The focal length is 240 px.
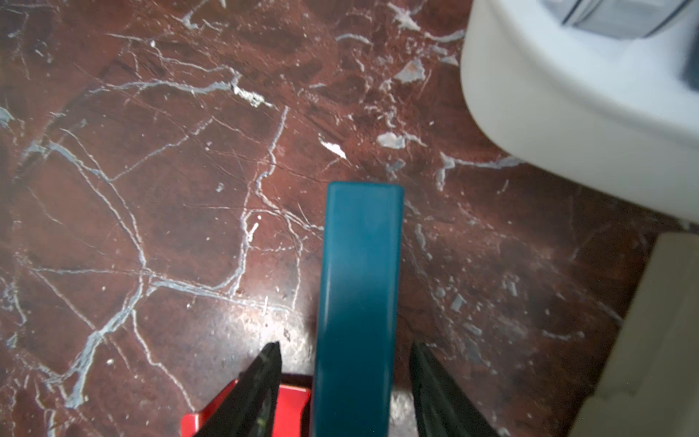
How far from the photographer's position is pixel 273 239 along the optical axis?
0.122 meters

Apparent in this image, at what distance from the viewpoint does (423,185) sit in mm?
113

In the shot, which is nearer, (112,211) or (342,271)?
(342,271)

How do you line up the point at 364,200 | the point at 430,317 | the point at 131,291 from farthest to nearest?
1. the point at 131,291
2. the point at 430,317
3. the point at 364,200

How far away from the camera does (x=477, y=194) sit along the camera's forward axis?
0.110 metres

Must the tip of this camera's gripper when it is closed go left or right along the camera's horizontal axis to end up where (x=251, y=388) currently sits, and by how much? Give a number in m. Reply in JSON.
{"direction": "left", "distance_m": 0.027}

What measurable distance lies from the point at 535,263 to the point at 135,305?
197 millimetres

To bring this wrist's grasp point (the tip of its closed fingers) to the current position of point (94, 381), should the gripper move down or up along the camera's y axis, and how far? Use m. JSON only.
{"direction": "down", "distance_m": 0.033}

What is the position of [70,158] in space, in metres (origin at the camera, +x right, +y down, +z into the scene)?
(-0.158, -0.031, 0.141)

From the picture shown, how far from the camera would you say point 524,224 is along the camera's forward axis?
107mm

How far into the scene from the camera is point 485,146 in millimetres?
110

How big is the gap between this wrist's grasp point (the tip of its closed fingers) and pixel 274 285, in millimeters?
47

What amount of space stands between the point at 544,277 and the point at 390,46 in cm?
12.0

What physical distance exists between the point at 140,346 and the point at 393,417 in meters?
0.133

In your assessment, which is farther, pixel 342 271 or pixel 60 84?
pixel 60 84

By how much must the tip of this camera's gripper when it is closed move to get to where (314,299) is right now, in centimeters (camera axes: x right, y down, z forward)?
(-1.5, -1.3, 2.3)

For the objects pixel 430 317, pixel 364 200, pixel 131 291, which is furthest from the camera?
pixel 131 291

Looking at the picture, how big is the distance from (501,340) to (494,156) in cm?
7.5

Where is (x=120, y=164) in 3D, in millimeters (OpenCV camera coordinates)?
(-124, -26, 136)

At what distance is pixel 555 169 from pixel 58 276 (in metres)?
0.255

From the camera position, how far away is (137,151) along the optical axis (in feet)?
0.444

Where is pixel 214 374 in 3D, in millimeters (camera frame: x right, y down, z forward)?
(-65, 74, 123)

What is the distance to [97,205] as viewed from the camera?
0.450 feet

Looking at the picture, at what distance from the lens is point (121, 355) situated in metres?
0.131

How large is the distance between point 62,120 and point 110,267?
0.087 meters

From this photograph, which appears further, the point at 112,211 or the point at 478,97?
the point at 112,211

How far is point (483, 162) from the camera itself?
0.362ft
